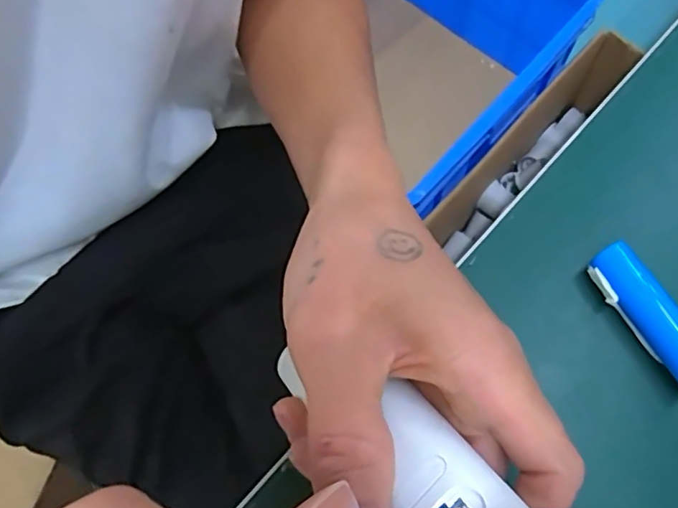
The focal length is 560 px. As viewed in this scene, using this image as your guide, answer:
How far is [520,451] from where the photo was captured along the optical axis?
6.22 inches

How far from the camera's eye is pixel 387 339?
0.17 metres

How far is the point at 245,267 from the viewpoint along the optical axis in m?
0.37

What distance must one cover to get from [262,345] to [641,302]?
0.768 feet

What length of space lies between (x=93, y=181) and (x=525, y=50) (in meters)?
0.87

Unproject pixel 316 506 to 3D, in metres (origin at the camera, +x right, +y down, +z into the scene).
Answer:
(-0.004, 0.051, 0.115)

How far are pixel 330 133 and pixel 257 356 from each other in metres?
0.18

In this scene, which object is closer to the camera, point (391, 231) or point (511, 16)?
point (391, 231)

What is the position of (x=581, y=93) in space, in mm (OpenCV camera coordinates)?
(423, -280, 925)

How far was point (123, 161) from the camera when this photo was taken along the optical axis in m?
0.30

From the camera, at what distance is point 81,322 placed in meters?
0.37

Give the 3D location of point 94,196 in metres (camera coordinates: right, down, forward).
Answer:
(-0.125, -0.030, 0.322)

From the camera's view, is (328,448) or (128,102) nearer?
(328,448)

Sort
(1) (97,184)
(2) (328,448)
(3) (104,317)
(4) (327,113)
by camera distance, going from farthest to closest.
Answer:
(3) (104,317) → (1) (97,184) → (4) (327,113) → (2) (328,448)

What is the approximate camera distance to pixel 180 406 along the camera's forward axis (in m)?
0.37

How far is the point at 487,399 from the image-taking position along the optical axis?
0.15 m

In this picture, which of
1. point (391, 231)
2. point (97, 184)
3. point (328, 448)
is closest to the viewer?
point (328, 448)

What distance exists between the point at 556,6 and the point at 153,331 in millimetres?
793

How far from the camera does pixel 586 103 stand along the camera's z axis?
921mm

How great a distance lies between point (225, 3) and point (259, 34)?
25 mm

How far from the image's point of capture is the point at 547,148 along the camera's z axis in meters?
0.95

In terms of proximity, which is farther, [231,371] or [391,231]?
[231,371]

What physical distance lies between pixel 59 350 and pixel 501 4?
89.3cm
